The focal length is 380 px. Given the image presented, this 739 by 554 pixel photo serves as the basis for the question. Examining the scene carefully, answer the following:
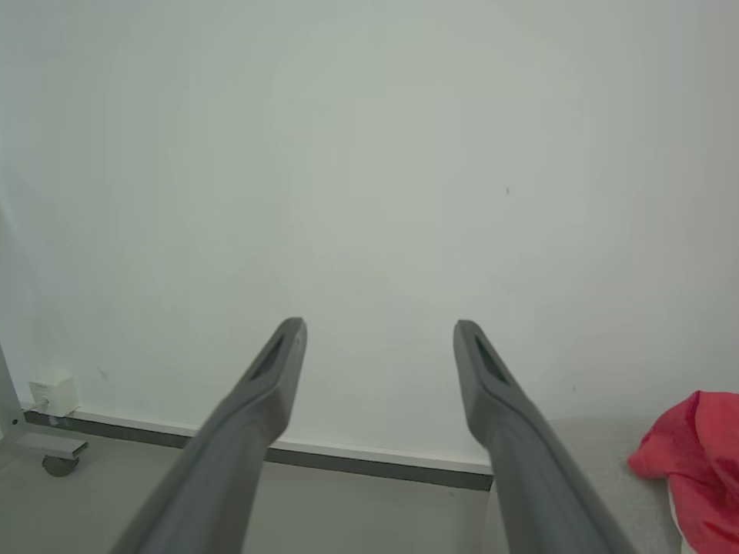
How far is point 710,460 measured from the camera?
24.1 cm

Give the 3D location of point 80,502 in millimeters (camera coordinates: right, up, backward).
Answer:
(-591, -458, -725)

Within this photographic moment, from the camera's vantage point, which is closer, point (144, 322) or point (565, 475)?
point (565, 475)

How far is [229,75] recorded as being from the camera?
2.149ft

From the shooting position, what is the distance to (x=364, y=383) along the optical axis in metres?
0.734

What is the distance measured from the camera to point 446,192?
61.7 cm

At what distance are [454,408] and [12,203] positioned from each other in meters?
1.032

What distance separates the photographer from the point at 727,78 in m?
0.488

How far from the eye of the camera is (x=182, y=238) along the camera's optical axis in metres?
0.747

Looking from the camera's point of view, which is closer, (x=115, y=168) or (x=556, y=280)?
(x=556, y=280)

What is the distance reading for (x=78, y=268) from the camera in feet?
2.694

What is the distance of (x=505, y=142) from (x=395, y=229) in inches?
8.58

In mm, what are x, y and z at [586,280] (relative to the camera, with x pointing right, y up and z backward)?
(354, -5, -596)

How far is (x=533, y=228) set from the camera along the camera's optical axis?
59.9 cm

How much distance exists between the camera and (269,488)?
0.763m

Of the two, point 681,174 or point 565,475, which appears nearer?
point 565,475

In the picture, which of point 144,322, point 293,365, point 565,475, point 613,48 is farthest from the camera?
point 144,322

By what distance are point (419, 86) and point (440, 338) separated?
16.41 inches

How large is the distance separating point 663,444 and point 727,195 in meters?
0.436

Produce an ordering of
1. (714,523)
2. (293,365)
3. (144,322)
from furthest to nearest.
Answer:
1. (144,322)
2. (714,523)
3. (293,365)

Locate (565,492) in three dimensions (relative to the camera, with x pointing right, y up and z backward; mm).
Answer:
(32, -35, -56)

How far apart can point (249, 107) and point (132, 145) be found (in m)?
0.254

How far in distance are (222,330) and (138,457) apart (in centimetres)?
40.1
